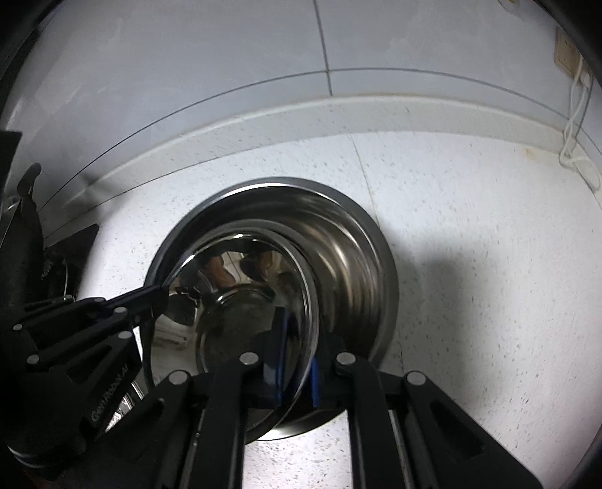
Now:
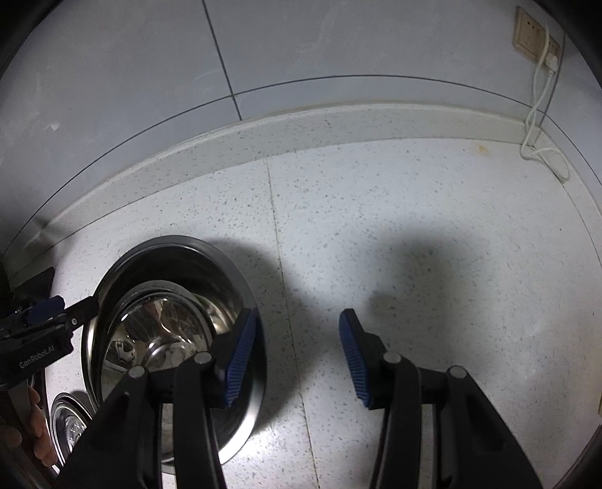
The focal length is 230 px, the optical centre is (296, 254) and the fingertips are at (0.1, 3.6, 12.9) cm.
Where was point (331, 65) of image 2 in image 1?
[414, 59]
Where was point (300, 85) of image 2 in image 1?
[388, 73]
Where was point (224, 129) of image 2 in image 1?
[315, 100]
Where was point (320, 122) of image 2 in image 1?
[401, 108]
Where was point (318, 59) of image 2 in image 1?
[404, 53]
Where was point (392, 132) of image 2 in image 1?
[458, 127]
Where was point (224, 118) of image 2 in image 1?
[316, 90]
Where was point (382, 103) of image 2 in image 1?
[452, 100]
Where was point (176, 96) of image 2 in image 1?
[274, 59]
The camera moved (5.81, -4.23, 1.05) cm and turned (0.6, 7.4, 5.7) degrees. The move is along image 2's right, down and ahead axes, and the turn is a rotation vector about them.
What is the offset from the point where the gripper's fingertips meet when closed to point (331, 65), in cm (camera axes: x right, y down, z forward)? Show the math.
Match in image 1: (414, 59)
Lens distortion: too large to triangulate
Estimated depth: about 18.6 cm
Right of the camera: about 3.8 cm
Down from the camera: about -20.8 cm
Offset = (right, down, depth) - fingertips = (3.8, -20.8, 18.6) - (0.1, 3.6, 12.9) = (3.7, -24.4, 5.7) cm
Between the fingers? no
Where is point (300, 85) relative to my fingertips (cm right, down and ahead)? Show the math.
Match in image 1: (388, 73)
Lens distortion: too large to triangulate
Estimated depth: about 20.7 cm
Right of the camera: about 0.4 cm
Down from the camera: about -19.1 cm
Offset = (right, down, depth) - fingertips = (0.4, -19.1, 20.7) - (0.1, 3.6, 12.9) = (0.3, -22.7, 7.8) cm
Between the fingers? no
